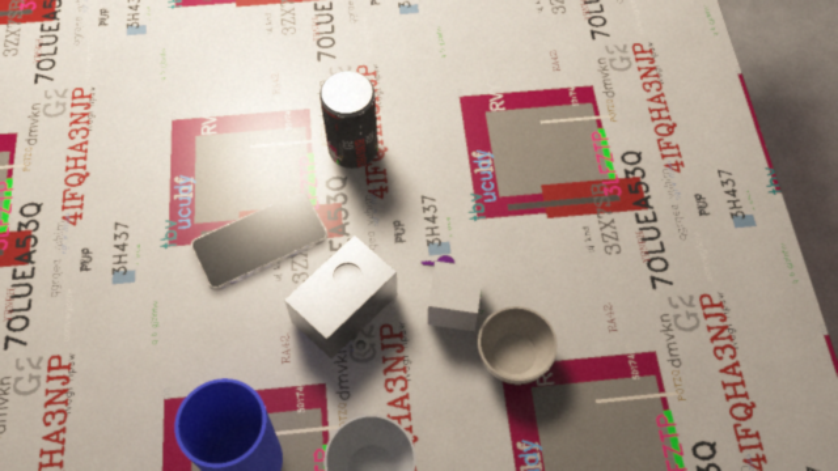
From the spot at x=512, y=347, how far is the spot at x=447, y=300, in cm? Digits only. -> 10
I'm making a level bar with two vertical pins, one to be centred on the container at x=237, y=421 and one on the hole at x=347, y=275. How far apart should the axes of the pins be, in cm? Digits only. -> 22
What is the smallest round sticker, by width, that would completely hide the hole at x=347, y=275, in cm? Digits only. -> 3
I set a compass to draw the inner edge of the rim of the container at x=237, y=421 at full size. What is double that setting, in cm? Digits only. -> 8
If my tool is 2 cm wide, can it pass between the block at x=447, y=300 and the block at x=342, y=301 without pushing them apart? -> Yep.
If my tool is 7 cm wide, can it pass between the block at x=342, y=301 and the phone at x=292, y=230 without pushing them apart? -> Nope.
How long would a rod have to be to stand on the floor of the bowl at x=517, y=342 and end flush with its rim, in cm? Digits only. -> 4
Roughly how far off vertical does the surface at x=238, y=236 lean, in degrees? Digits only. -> 90
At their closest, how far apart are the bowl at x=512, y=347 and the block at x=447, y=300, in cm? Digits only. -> 1
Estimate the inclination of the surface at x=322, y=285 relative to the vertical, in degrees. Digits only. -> 90
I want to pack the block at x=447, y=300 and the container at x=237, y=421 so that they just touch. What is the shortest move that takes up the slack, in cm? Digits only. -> 21
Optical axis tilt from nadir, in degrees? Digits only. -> 28
